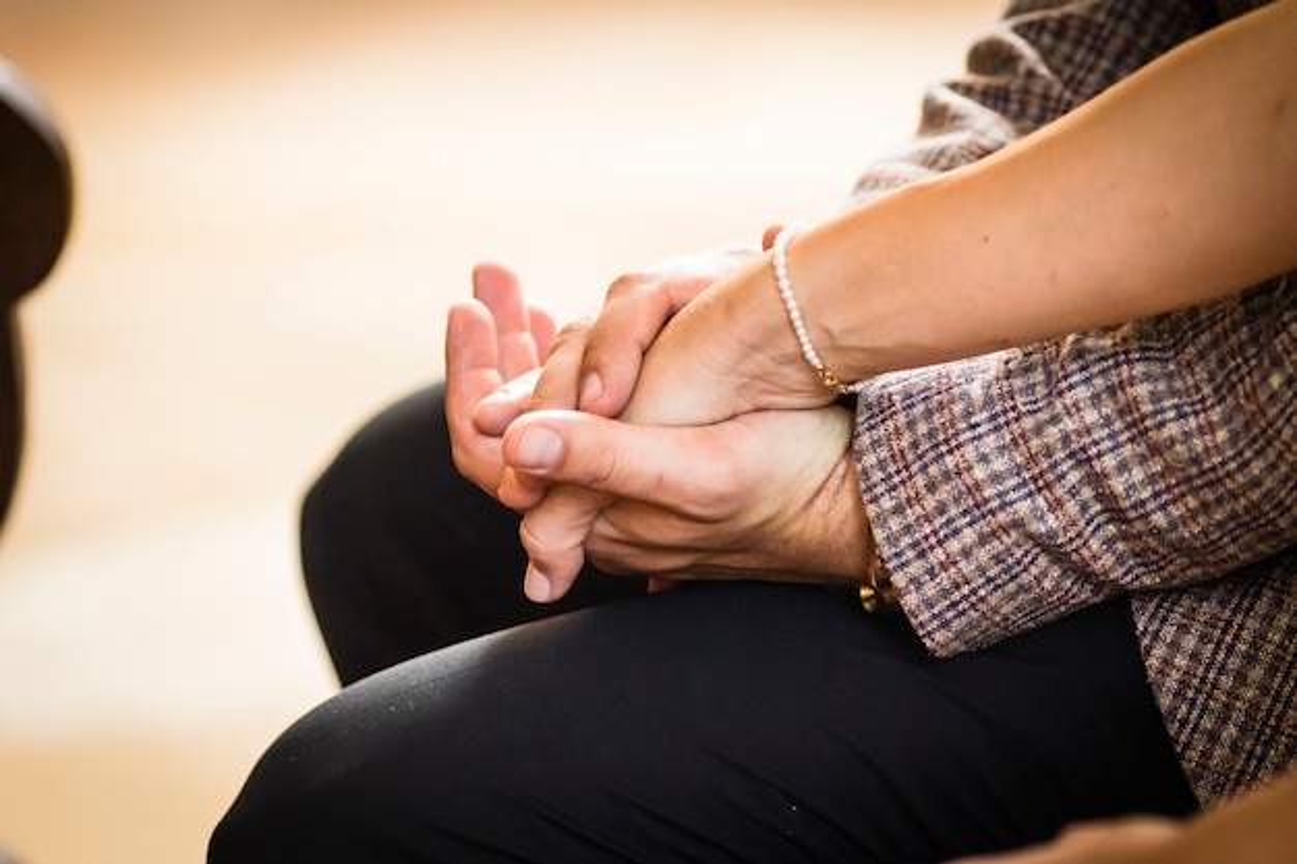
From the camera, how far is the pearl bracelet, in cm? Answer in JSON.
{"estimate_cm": 84.0}
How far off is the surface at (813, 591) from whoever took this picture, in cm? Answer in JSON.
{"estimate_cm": 87.4}
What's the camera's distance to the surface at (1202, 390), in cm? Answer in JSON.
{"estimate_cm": 80.2}
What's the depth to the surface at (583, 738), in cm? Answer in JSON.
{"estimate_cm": 83.6}
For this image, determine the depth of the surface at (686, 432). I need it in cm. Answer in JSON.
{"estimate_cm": 86.1}
